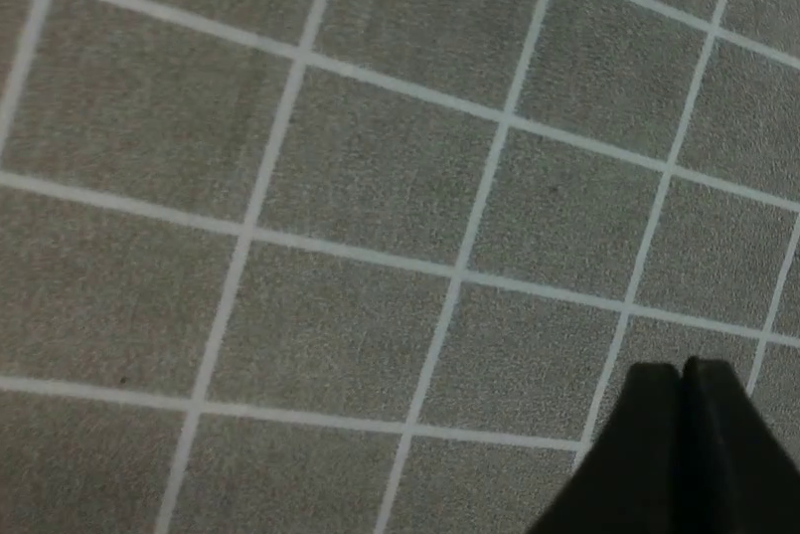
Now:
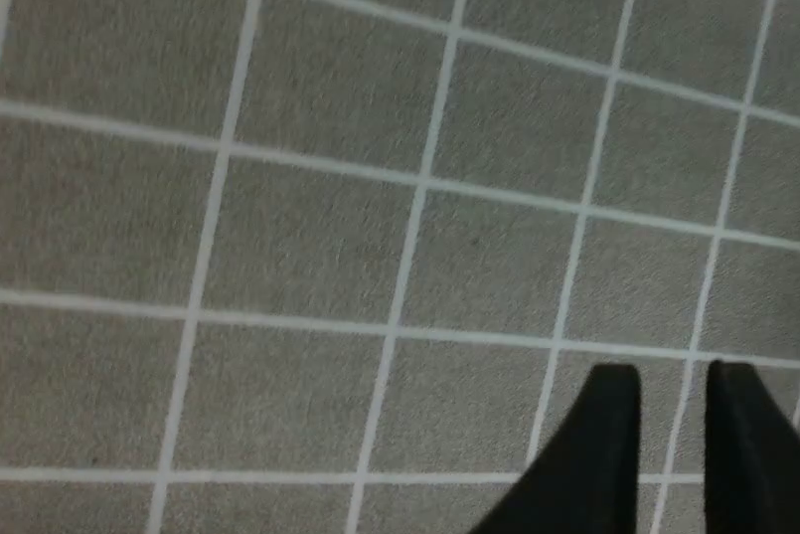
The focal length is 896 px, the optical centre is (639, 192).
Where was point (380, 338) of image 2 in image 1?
[445, 280]
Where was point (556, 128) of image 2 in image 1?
[647, 80]
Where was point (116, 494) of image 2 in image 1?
[143, 420]
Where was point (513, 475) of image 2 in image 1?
[569, 446]
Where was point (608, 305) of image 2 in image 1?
[681, 278]
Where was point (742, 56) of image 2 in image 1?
out of view
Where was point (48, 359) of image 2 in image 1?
[90, 261]
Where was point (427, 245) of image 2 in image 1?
[502, 188]
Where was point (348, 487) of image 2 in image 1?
[394, 438]
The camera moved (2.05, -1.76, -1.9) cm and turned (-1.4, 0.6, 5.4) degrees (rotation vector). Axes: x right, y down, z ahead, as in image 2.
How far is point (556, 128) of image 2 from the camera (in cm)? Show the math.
In image 1: (647, 80)
Lens distortion: small
Without the rotation = (647, 80) rotated by (1.4, -0.6, -5.4) degrees = (626, 58)
Parallax in x = 626 - 556 = 70 px
Pixels from centre = 626 - 639 = -13 px
Depth = (focal length * move right - pixels from centre * move ahead) / parallax = (896 * 2.05 - (-13) * (-1.9)) / 70 = (1836.8 - 24.7) / 70 = 1812.1 / 70 = 25.9 cm
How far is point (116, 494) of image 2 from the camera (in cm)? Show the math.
In image 1: (143, 420)
Lens distortion: small
Without the rotation = (143, 420) rotated by (1.4, -0.6, -5.4) degrees = (157, 444)
Parallax in y = 444 - 494 = -50 px
Pixels from centre = 444 - 192 = 252 px
Depth = (focal length * move down - pixels from centre * move ahead) / parallax = (896 * (-1.76) - 252 * (-1.9)) / (-50) = (-1576.96 - (-478.8)) / (-50) = -1098.16 / (-50) = 22.0 cm
